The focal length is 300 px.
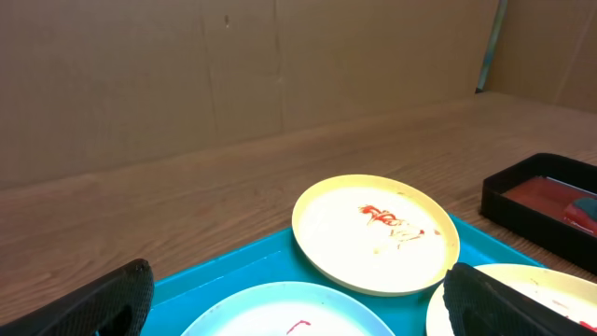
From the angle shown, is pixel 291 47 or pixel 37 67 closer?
pixel 37 67

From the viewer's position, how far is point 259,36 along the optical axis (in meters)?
0.587

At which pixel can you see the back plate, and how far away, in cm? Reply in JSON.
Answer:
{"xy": [374, 232], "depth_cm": 36.2}

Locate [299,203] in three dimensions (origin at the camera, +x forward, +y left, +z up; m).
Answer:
(0.368, 0.001, -0.041)

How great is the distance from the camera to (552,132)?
657 mm

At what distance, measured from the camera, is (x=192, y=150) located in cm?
61.1

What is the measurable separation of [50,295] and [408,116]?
0.755 metres

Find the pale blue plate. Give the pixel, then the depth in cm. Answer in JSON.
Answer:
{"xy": [279, 313], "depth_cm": 27.1}

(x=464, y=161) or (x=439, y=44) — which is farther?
(x=439, y=44)

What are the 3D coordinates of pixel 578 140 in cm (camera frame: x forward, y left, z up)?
(61.4, -56.9, 5.9)

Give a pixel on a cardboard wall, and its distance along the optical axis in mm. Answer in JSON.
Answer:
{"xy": [187, 76], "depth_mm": 555}

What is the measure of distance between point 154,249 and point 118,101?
0.301 metres

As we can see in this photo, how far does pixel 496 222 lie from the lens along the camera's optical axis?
1.277ft

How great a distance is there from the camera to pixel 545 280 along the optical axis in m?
0.282

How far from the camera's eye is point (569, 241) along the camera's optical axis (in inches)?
12.70

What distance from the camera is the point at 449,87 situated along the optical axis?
2.901 ft

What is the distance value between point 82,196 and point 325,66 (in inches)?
20.57

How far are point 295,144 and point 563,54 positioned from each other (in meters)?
0.755

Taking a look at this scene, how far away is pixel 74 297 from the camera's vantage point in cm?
6.7

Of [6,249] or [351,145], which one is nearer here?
[6,249]
